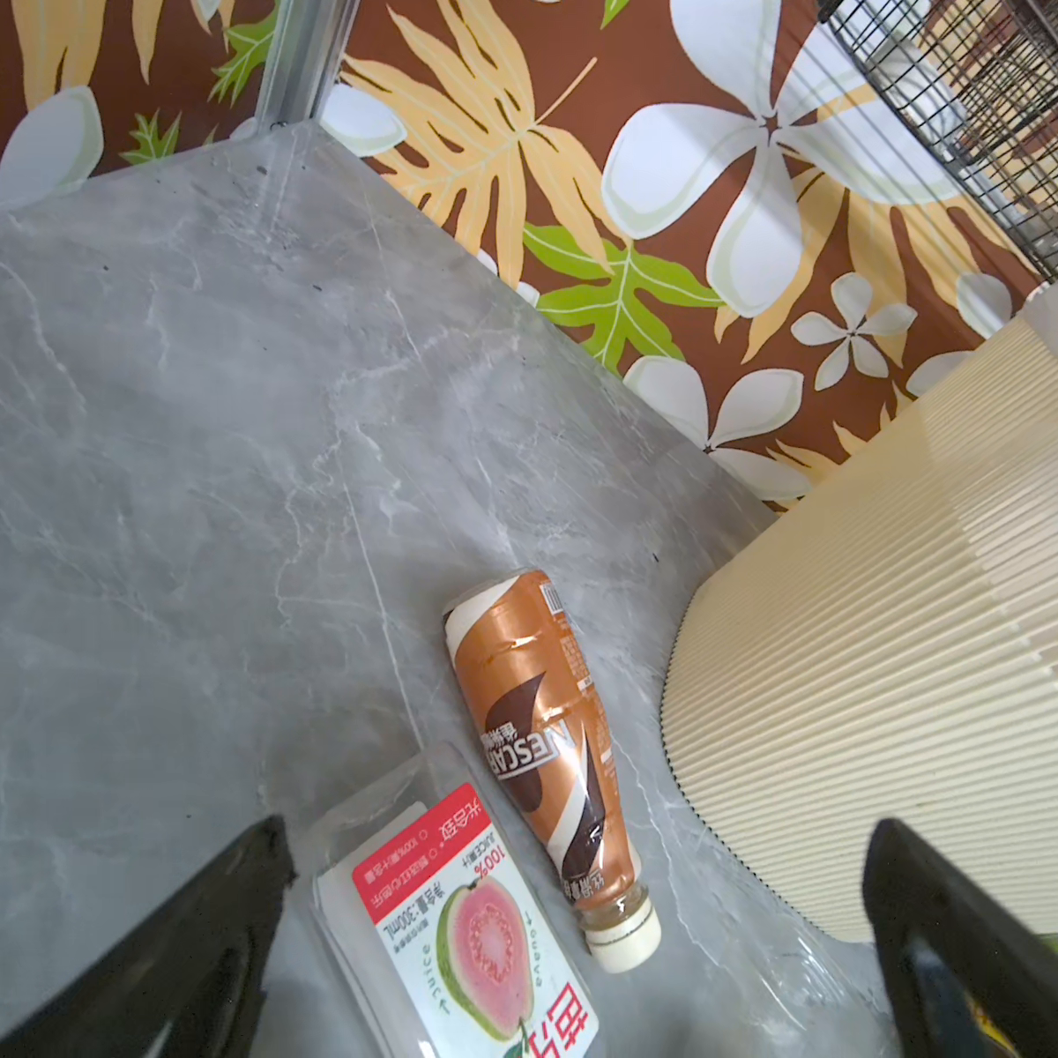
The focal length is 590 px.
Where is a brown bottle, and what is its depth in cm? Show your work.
Position in the image: (544, 733)
Edge pixels: (509, 796), (614, 755)
Apparent size = √((614 − 509)² + (796 − 755)²) = 113 px
True size ≈ 4.9 cm
Distance = focal length × true size ÷ apparent size = 590 × 4.9 ÷ 113 = 25.6 cm
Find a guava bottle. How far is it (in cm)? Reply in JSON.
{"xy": [463, 916], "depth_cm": 19.9}
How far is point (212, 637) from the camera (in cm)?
24.3
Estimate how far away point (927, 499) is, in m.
0.261
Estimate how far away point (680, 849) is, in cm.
32.4
